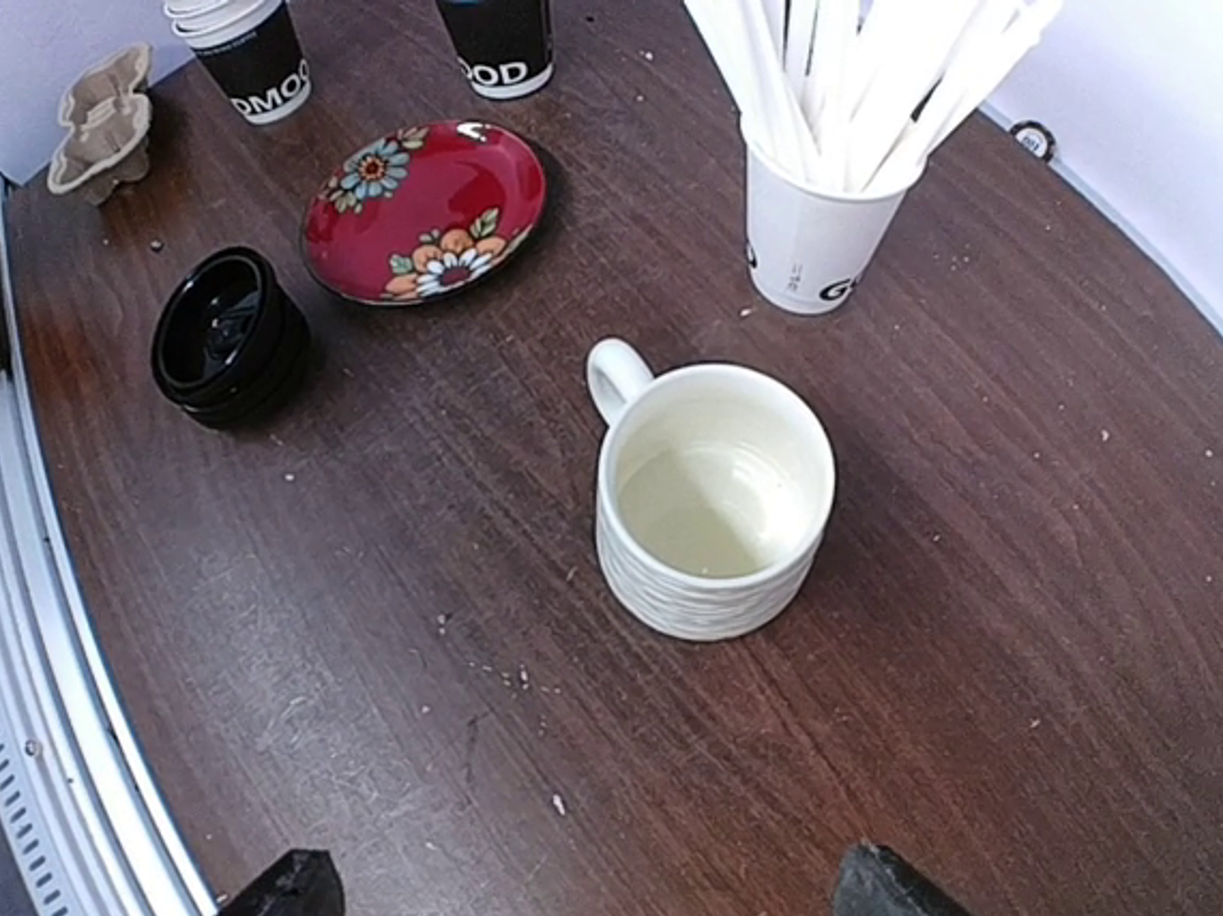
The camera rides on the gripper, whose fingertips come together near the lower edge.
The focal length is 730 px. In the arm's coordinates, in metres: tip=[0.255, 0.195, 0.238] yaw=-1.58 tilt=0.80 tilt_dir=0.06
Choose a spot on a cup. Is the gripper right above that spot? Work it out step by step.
Cup: at (715, 462)
Going straight down, the gripper lands at: (627, 823)
Offset right in the picture ≈ 0.046 m
Offset up in the picture ≈ 0.155 m
Picture right, in the arm's axes = (cos(yaw), sin(yaw)) = (cos(-1.58), sin(-1.58)) = (-0.009, -1.000)
Picture up, in the arm's axes = (-sin(yaw), cos(yaw)) = (1.000, -0.009)
Move = offset right × picture right + offset up × picture up = 0.046 × (-0.009, -1.000) + 0.155 × (1.000, -0.009) = (0.155, -0.047) m
New position = tip + move = (0.255, 0.195) + (0.155, -0.047) = (0.410, 0.148) m
Distance to move = √(0.155² + (-0.047)²) = 0.162 m
Lined up (within 0.02 m)? 0.162 ≥ 0.02, so no
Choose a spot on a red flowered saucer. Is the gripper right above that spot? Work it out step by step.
Red flowered saucer: at (432, 204)
Going straight down, the gripper lands at: (627, 823)
Offset right in the picture ≈ -0.107 m
Offset up in the picture ≈ 0.358 m
Picture right, in the arm's axes = (cos(yaw), sin(yaw)) = (cos(-1.58), sin(-1.58)) = (-0.009, -1.000)
Picture up, in the arm's axes = (-sin(yaw), cos(yaw)) = (1.000, -0.009)
Move = offset right × picture right + offset up × picture up = -0.107 × (-0.009, -1.000) + 0.358 × (1.000, -0.009) = (0.359, 0.104) m
New position = tip + move = (0.255, 0.195) + (0.359, 0.104) = (0.614, 0.299) m
Distance to move = √(0.359² + 0.104²) = 0.374 m
Lined up (within 0.02 m)? 0.374 ≥ 0.02, so no
